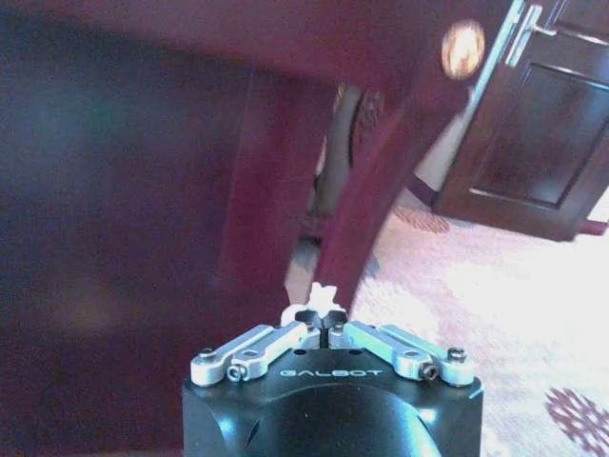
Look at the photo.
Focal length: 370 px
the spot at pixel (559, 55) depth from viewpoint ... 1.45 metres
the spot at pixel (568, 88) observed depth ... 1.51 metres
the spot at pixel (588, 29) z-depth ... 1.42 metres
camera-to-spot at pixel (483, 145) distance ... 1.65 metres
